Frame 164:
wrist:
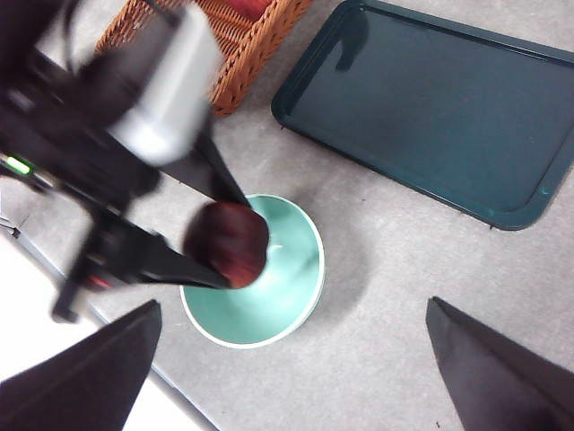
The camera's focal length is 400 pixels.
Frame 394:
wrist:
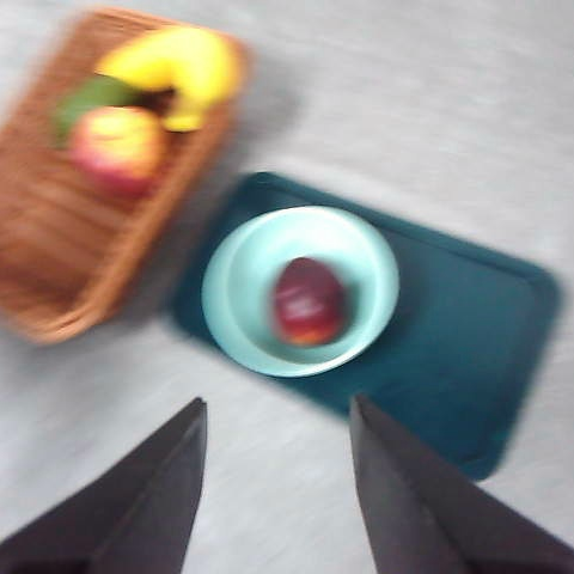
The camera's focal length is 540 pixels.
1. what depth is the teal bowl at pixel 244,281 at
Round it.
39 centimeters.
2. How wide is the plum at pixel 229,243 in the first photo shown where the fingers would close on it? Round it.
5 centimeters.
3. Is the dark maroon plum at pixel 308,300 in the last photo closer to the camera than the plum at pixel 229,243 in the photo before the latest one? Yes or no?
No.
